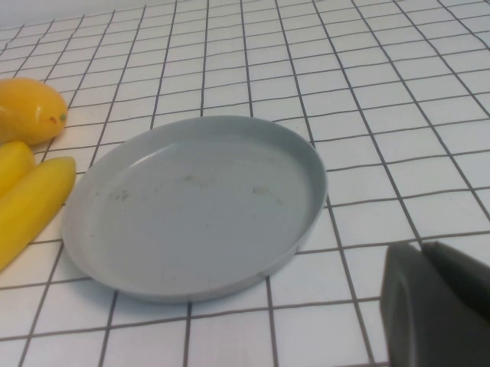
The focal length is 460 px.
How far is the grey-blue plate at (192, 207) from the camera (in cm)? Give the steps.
Physical size ≈ 18.9 cm
Opposite edges: (62, 227), (326, 191)
Size in pixels = √((326 − 62)² + (227 − 191)²) = 266 px
Depth = focal length × physical size / size in pixels = 460 × 18.9 / 266 = 32.7 cm
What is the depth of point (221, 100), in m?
0.48
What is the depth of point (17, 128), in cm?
41.7
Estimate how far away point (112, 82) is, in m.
0.55
